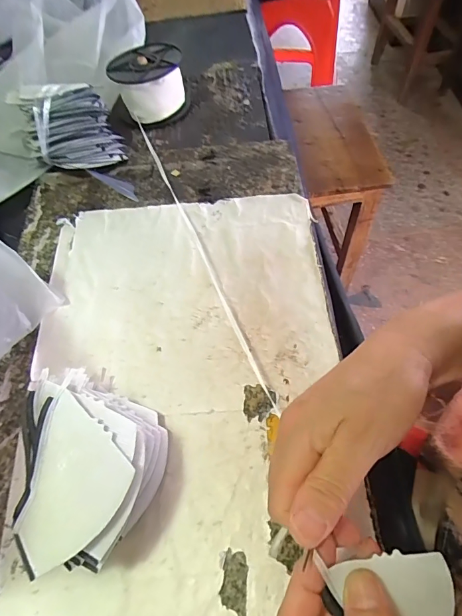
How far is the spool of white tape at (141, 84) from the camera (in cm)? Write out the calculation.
Edge pixels: (148, 44), (148, 125)
Physical size ≈ 10.2 cm
Size in pixels = 125 - 44 = 81 px
Focal length ≈ 400 px
Depth = focal length × physical size / size in pixels = 400 × 10.2 / 81 = 50.4 cm
